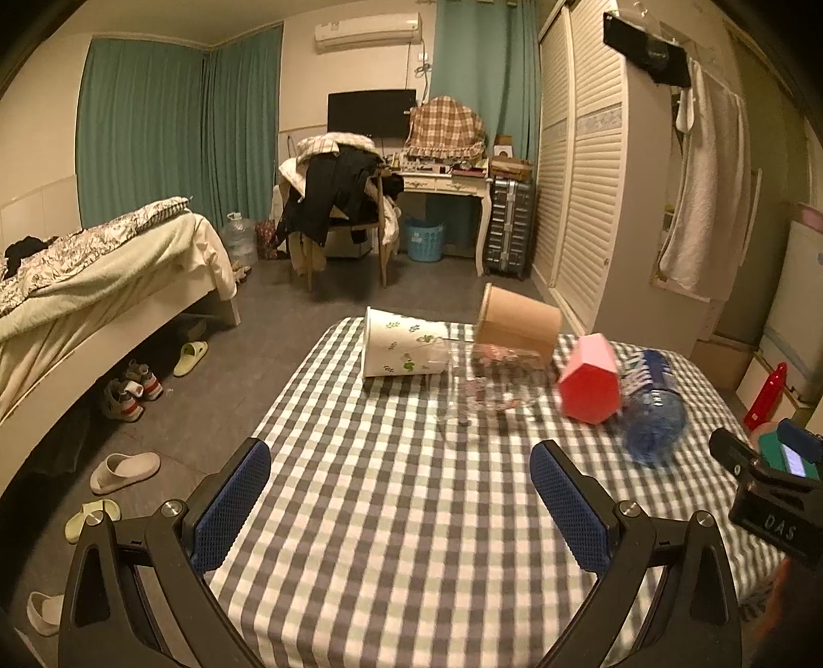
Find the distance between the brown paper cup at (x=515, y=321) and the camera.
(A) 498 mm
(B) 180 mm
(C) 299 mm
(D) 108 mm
(C)

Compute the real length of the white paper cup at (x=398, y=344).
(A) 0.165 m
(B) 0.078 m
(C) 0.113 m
(B)

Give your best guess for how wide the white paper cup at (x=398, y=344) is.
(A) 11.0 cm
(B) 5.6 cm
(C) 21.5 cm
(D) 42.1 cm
(B)

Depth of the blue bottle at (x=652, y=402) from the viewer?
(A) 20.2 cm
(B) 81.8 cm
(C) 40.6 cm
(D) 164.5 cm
(A)

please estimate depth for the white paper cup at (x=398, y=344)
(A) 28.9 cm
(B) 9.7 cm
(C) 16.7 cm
(A)

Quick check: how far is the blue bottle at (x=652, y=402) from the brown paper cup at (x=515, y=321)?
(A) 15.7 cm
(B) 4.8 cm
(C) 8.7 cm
(A)

